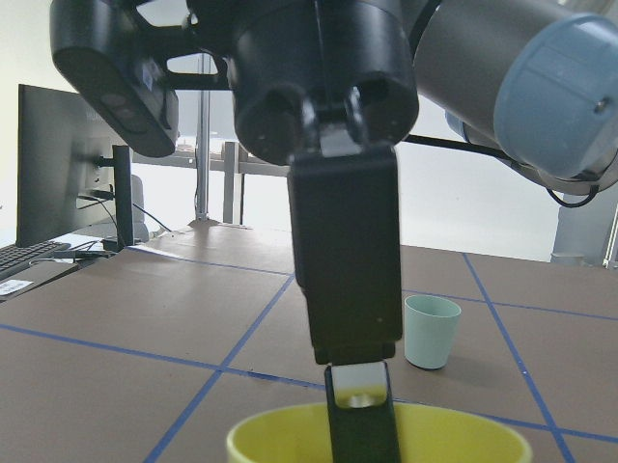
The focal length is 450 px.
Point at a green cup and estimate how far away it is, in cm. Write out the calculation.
Position in the image: (430, 315)
Edge pixels: (431, 369), (433, 296)
Span in the image = √((433 - 431)² + (369 - 296)²) = 73 px
Real span ≈ 10.1 cm
Distance = focal length · real span / span in the image = 450 · 10.1 / 73 = 62.3 cm
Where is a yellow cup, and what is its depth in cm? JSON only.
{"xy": [291, 434], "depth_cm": 17.8}
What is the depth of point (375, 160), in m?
0.12
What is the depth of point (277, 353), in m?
0.63
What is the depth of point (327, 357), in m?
0.15
